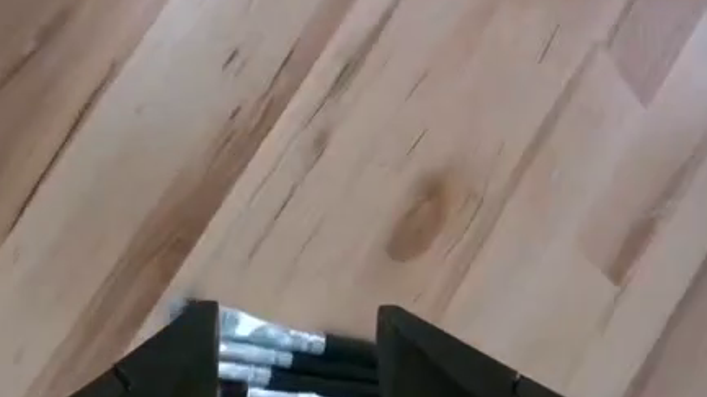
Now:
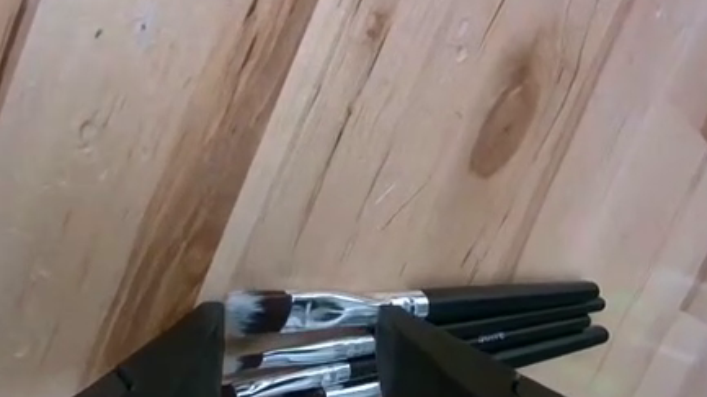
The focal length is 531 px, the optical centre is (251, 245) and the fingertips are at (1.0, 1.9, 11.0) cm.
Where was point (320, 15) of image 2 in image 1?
[281, 125]
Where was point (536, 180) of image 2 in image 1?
[446, 275]
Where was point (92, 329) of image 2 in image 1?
[93, 286]
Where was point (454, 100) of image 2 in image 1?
[376, 200]
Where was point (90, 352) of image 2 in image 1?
[88, 302]
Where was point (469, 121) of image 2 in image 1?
[387, 217]
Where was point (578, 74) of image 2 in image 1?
[483, 203]
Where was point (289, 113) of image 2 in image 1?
[250, 182]
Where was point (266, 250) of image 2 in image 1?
[222, 270]
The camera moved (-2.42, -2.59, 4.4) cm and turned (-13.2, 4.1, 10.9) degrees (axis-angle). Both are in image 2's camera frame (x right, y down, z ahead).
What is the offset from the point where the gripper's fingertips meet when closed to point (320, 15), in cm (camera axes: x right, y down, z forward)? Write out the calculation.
In image 1: (281, 125)
Lens distortion: small
Corrected for the turn = (281, 125) rotated by (13.2, -4.1, -10.9) degrees = (206, -13)
Disparity in x = 206 − 320 = -114 px
Pixels from centre = 206 − 251 = -45 px
Depth = (focal length × move right − pixels from centre × move ahead) ÷ disparity = (531 × (-2.42) − (-45) × 4.4) ÷ (-114) = (-1285.02 − (-198)) ÷ (-114) = -1087.02 ÷ (-114) = 9.5 cm
Right of the camera = (x − centre x) × depth ÷ focal length = (320 − 251) × 9.5 ÷ 531 = 1.2 cm
Down from the camera = (y − centre y) × depth ÷ focal length = (15 − 245) × 9.5 ÷ 531 = -4.1 cm
Offset = (right, down, depth) − fingertips = (1.2, -4.1, 9.5) − (1.0, 1.9, 11.0) = (0.2, -6.0, -1.5) cm
Between the fingers? no
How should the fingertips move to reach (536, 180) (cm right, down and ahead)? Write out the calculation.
In image 1: (446, 275)
Lens distortion: small
Corrected for the turn = (446, 275) rotated by (13.2, -4.1, -10.9) degrees = (398, 119)
Disparity in x = 398 − 536 = -138 px
Pixels from centre = 398 − 251 = 147 px
Depth = (focal length × move right − pixels from centre × move ahead) ÷ disparity = (531 × (-2.42) − 147 × 4.4) ÷ (-138) = (-1285.02 − 646.8) ÷ (-138) = -1931.82 ÷ (-138) = 14.0 cm
Right of the camera = (x − centre x) × depth ÷ focal length = (536 − 251) × 14.0 ÷ 531 = 7.5 cm
Down from the camera = (y − centre y) × depth ÷ focal length = (180 − 245) × 14.0 ÷ 531 = -1.7 cm
Offset = (right, down, depth) − fingertips = (7.5, -1.7, 14.0) − (1.0, 1.9, 11.0) = (6.5, -3.6, 3.0) cm
Between the fingers? no
